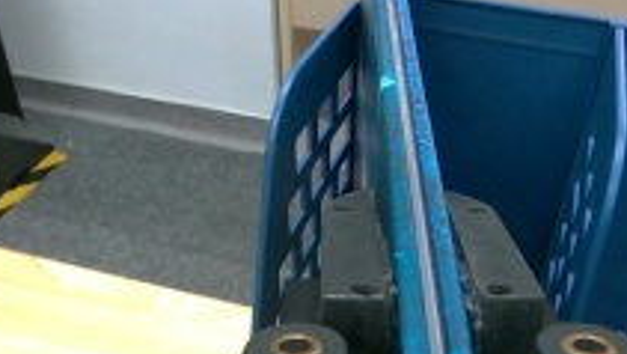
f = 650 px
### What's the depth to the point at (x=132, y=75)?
1703 mm.

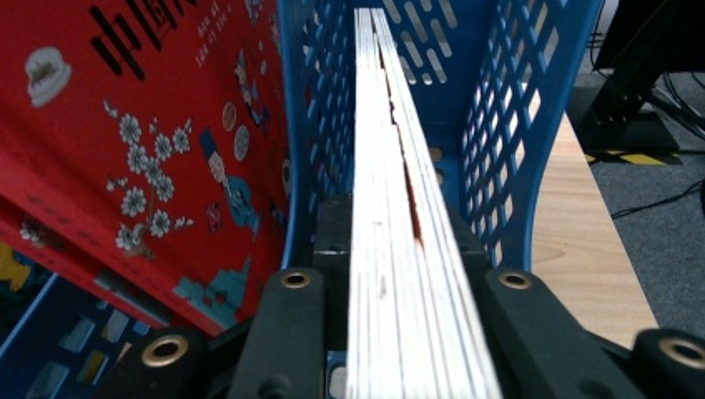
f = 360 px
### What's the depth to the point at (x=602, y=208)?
244 mm.

